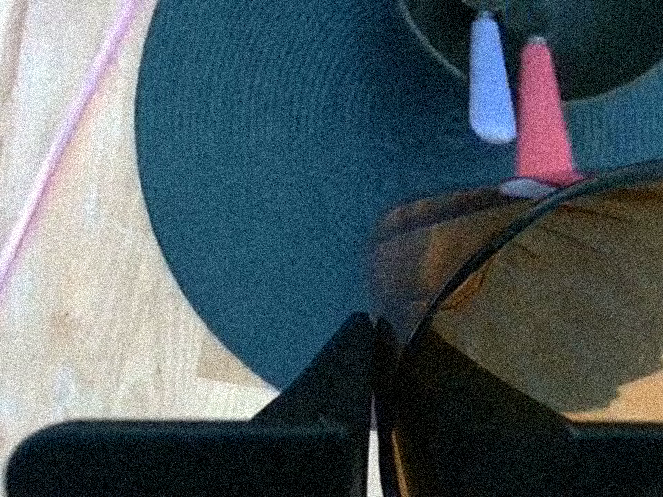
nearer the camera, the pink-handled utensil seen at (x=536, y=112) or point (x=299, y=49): The pink-handled utensil seen at (x=536, y=112).
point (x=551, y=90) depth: 0.177 meters.
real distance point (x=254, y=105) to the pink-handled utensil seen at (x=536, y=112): 0.159 meters.
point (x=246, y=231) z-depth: 0.265 meters.
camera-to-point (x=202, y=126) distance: 0.263 meters.
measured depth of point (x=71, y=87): 0.264 meters.
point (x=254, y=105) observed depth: 0.263 meters.
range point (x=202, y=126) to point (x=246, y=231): 0.067 meters.
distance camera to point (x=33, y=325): 0.267 meters.
